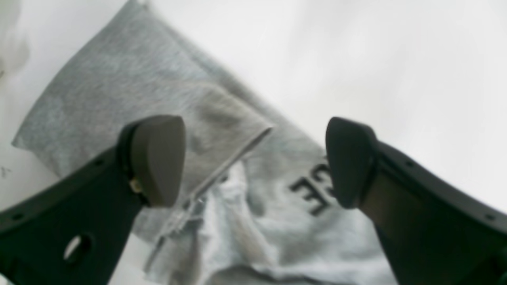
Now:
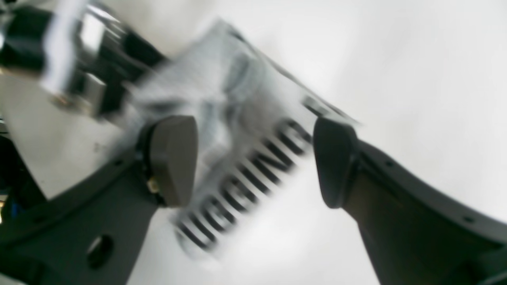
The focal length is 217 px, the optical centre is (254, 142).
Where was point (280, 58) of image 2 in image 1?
[185, 35]
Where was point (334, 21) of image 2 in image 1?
out of view
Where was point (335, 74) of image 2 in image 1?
[246, 46]
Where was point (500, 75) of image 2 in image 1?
[396, 27]
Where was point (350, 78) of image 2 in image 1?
[261, 48]
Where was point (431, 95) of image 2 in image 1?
[337, 57]
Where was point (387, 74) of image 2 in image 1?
[296, 40]
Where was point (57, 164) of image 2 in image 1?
out of view
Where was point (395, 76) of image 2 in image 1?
[303, 41]
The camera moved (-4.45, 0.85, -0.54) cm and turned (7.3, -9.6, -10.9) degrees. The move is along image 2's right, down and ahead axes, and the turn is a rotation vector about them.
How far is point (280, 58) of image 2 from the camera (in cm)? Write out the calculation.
In image 1: (185, 35)
Lens distortion: small
Corrected for the turn = (185, 35) rotated by (-7.3, 9.6, 10.9) degrees = (243, 63)
Parallax in x = 243 - 280 = -37 px
Pixels from centre = 243 - 254 = -11 px
Depth = (focal length × move right - pixels from centre × move ahead) / parallax = (217 × (-4.45) - (-11) × (-0.54)) / (-37) = (-965.65 - 5.94) / (-37) = -971.59 / (-37) = 26.3 cm
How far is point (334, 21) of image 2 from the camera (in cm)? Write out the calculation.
In image 1: out of view, so can't triangulate
Depth ≈ 26.0 cm
